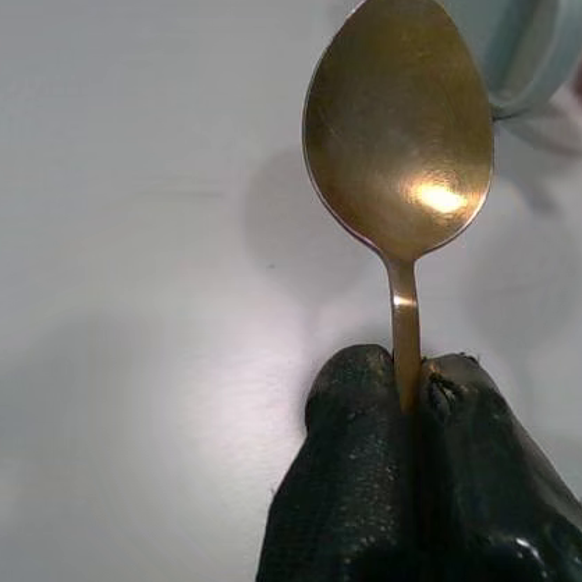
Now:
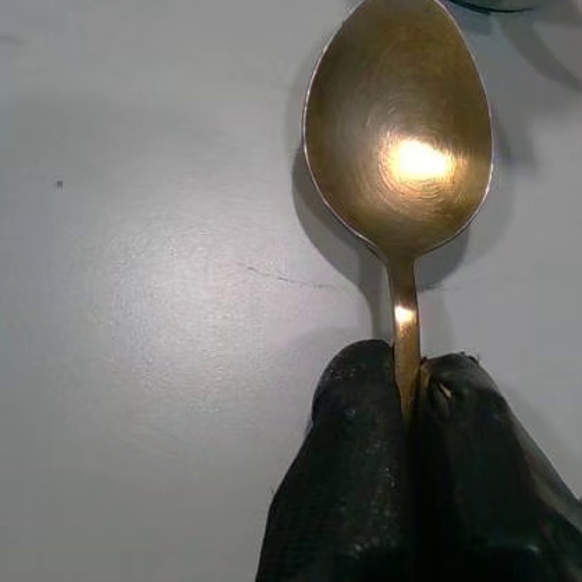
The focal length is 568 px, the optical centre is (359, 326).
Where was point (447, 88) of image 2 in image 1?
moved
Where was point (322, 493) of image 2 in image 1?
on the gripper
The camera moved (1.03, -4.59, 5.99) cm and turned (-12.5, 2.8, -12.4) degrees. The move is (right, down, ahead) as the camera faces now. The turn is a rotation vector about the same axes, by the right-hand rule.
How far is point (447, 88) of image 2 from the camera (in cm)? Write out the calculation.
Match in image 1: it moved, so can't triangulate
Estimated depth ≈ 11.2 cm
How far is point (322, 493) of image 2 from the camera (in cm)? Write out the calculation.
Match in image 1: it moves with the camera, so can't triangulate
Estimated depth ≈ 6.4 cm
